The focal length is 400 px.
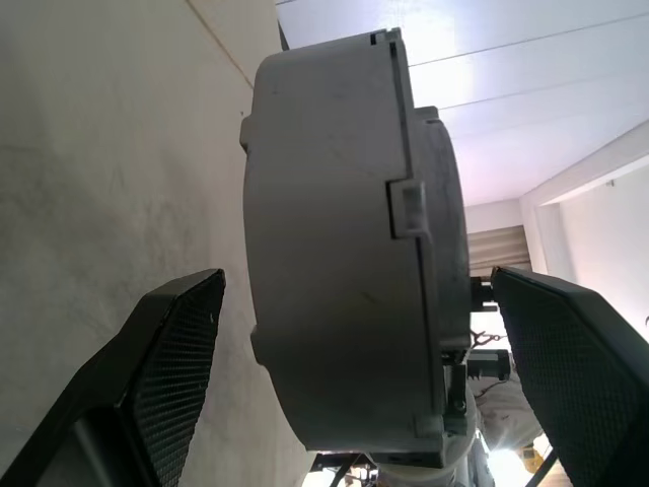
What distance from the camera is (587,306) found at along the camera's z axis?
0.229ft

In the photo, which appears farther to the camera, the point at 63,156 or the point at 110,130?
the point at 110,130

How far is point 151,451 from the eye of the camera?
2.42 inches

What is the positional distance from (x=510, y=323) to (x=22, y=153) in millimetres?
150

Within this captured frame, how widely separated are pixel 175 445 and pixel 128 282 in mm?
110

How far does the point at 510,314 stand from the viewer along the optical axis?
0.092 meters

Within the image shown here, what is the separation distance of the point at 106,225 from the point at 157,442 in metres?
0.118

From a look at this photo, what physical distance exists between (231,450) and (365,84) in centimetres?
22.4

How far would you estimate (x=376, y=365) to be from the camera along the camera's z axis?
0.080 metres

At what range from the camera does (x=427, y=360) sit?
3.08 inches

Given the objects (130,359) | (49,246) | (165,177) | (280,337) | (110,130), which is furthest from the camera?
(165,177)

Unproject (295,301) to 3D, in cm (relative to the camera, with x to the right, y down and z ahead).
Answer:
(-0.6, 1.1, 8.0)

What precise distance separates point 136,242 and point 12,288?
64 millimetres

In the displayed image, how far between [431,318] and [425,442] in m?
0.033

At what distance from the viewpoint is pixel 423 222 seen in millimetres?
70

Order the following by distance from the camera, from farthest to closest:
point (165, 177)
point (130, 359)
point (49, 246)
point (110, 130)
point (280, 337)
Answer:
point (165, 177), point (110, 130), point (49, 246), point (280, 337), point (130, 359)

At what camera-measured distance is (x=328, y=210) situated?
0.078 m

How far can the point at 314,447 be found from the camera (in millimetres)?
97

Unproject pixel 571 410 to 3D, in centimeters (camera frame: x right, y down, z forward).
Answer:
(4.5, 3.0, 7.2)

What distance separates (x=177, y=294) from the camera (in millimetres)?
77

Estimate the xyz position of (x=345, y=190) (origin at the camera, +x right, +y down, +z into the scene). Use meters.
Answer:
(0.004, -0.010, 0.076)

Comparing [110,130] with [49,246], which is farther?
[110,130]

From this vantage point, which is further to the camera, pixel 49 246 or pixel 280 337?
pixel 49 246
